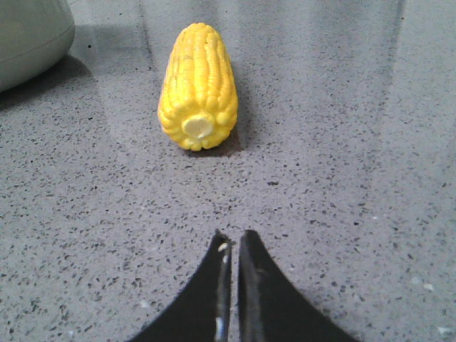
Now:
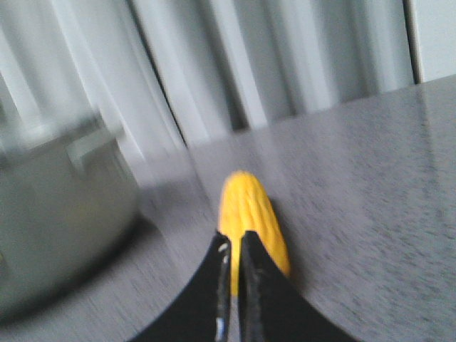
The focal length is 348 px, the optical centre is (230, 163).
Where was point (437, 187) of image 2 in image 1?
[403, 77]
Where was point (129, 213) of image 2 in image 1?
[57, 42]
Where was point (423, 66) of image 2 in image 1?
out of view
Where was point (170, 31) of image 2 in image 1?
out of view
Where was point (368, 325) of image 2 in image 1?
[304, 184]
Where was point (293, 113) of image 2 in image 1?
out of view
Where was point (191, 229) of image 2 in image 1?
[131, 76]
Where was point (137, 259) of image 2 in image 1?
[62, 96]
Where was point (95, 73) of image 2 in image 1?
out of view
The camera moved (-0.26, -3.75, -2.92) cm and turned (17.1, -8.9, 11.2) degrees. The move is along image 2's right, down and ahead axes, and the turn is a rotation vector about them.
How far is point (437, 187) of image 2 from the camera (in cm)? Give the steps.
Same point in image 1: (403, 77)
Lens distortion: small
Corrected for the turn = (403, 77) rotated by (-17.1, 8.9, -11.2) degrees = (455, 141)
Disparity in y = 141 - 187 = -46 px
Pixels from centre = 141 - 163 = -22 px
Depth = (focal length * move down - pixels from centre * move ahead) / disparity = (348 * (-3.75) - (-22) * (-2.92)) / (-46) = (-1305 - 64.24) / (-46) = -1369.24 / (-46) = 29.8 cm
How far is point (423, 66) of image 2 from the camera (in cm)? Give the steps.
Same point in image 1: out of view, so can't triangulate
Estimated depth ~ 59.1 cm
